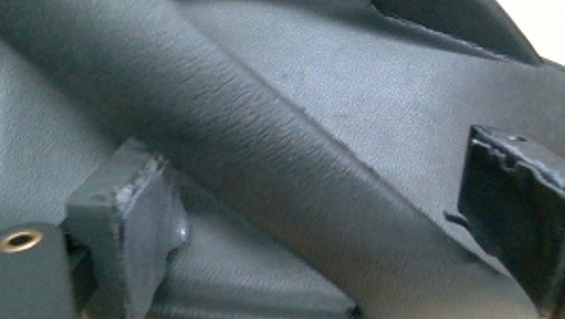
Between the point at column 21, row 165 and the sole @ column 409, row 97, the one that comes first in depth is the point at column 21, row 165.
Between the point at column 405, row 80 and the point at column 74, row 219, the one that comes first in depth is the point at column 74, row 219.
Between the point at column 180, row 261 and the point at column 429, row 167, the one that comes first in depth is the point at column 180, row 261.
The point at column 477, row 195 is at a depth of 9.8 cm.
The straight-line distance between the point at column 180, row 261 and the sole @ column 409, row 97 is 9.6 cm.
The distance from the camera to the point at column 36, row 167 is 9.1 cm.
